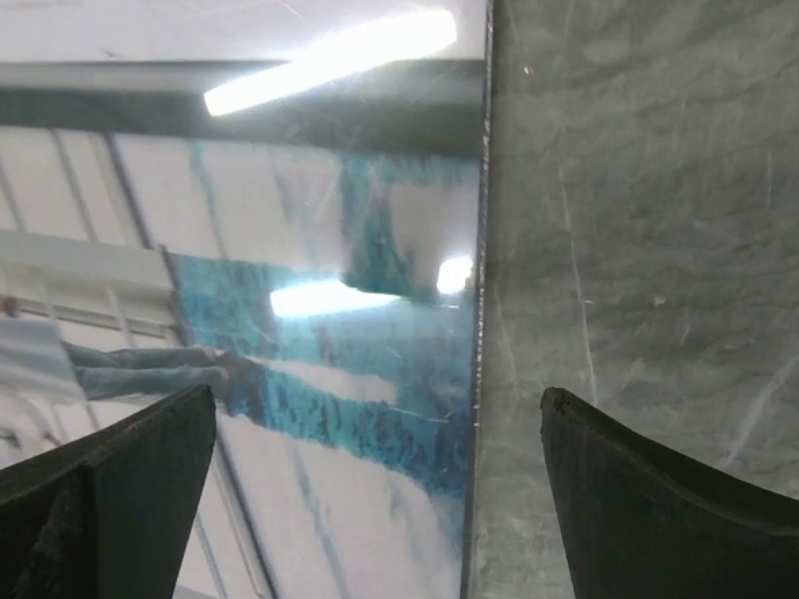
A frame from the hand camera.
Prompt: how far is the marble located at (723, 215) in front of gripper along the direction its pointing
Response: 2.9 centimeters.

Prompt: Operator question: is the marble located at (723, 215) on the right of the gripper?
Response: Yes.

